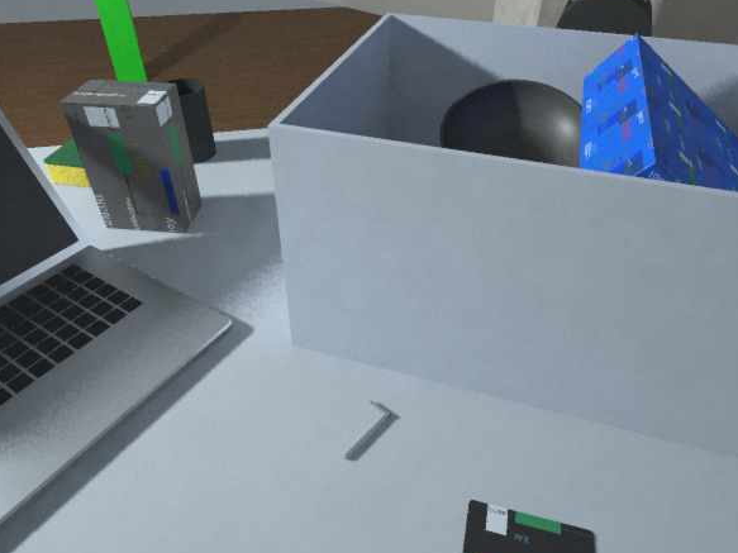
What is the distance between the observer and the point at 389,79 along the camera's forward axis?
0.61 meters

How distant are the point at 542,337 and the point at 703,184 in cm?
15.0

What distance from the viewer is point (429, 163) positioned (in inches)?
13.35

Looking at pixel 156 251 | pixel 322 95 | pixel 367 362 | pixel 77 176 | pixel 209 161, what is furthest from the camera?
pixel 209 161

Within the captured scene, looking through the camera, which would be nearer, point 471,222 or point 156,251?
point 471,222

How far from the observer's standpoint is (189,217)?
640 mm

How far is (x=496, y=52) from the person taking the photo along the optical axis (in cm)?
56.3

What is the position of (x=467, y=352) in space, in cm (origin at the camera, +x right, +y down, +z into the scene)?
(8.0, 6.2, 43.6)

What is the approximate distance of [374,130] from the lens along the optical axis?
23.67 inches

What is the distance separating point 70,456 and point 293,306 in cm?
20.3

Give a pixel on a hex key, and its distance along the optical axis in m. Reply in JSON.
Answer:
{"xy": [370, 430], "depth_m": 0.427}

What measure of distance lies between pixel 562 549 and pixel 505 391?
12.5 centimetres

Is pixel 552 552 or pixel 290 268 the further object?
pixel 290 268

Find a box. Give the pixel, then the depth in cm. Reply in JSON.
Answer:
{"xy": [136, 153], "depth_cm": 56.6}

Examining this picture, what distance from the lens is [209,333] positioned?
494 mm

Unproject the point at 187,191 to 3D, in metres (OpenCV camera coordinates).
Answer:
(-0.217, -0.101, 0.630)

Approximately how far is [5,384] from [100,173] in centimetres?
25.0

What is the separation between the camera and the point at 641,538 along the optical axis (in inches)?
14.65

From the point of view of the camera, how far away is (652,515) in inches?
15.14
